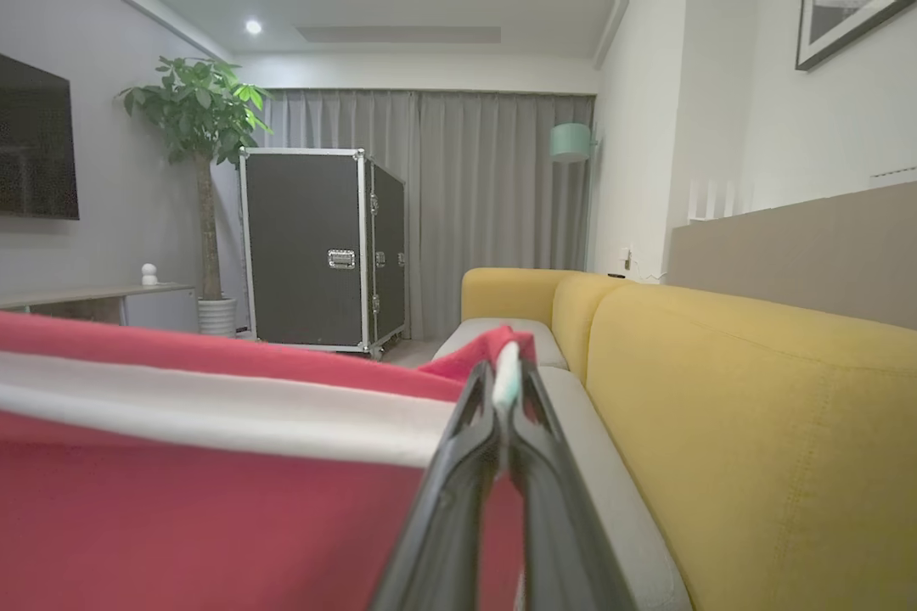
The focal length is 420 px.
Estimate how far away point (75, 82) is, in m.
2.068
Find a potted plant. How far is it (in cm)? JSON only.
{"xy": [198, 111], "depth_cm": 261.0}
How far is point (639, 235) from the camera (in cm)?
196.8
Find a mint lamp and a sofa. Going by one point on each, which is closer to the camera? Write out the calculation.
Mint lamp: at (571, 140), depth ≈ 281.2 cm
Sofa: at (805, 407), depth ≈ 43.6 cm
Depths: 43.6 < 281.2
Closer to the camera: sofa
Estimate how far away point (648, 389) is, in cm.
83.8
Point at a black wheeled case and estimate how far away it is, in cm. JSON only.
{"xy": [321, 247], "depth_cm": 242.0}
